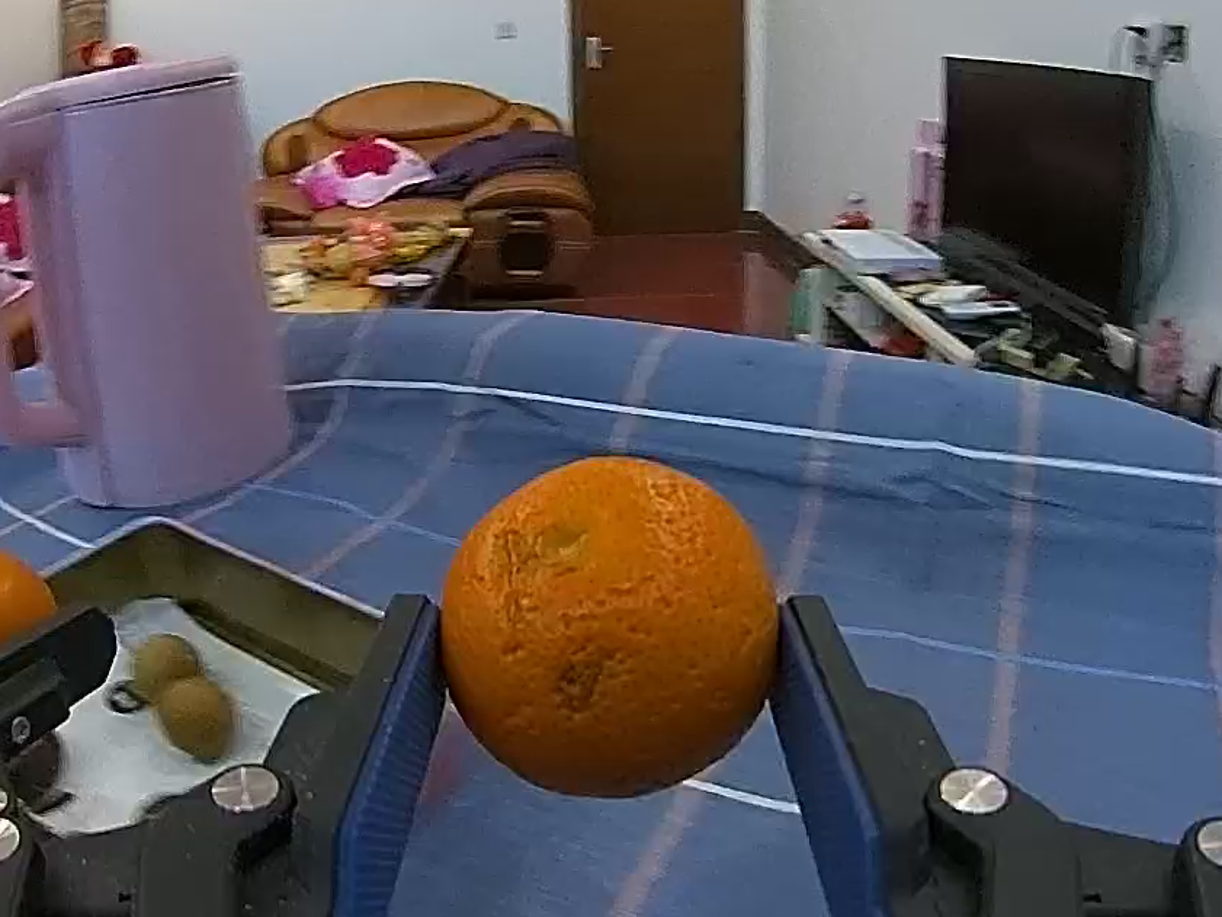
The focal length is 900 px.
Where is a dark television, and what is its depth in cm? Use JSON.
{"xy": [1045, 148], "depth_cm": 156.7}
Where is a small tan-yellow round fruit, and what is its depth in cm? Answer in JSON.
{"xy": [198, 720], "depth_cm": 24.3}
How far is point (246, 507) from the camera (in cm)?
40.6
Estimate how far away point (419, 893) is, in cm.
20.9
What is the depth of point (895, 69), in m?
2.652
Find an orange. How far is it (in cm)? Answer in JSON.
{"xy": [609, 602], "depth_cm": 10.2}
